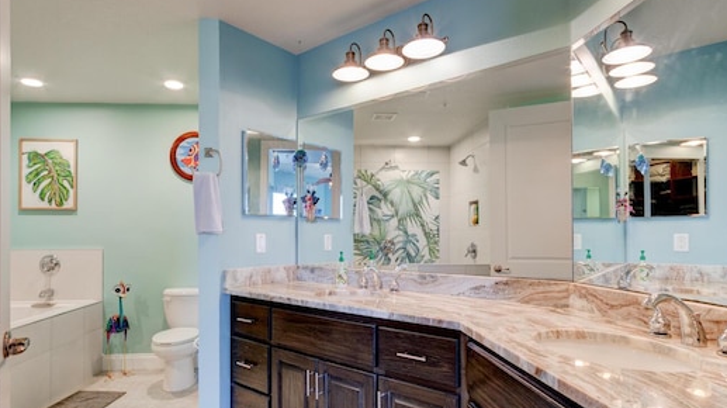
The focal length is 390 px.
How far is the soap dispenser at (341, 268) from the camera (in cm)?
239.9
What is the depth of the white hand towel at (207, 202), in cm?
217.8
